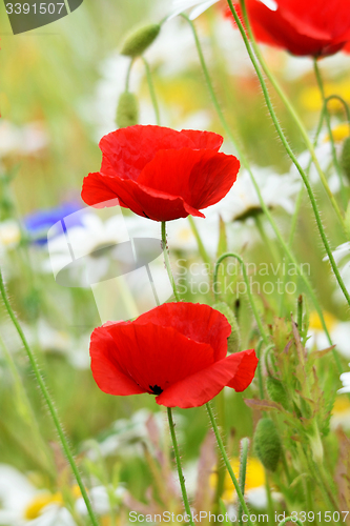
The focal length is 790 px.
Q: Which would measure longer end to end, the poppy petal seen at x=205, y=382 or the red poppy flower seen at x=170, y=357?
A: Larger one: the red poppy flower.
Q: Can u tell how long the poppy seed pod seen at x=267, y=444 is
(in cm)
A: Around 2.4 centimeters, longest side.
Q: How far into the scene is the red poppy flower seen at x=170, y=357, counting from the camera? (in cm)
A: Somewhere near 29.3 centimeters.
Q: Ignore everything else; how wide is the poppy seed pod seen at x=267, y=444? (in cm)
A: I'd put it at 1.2 centimeters.
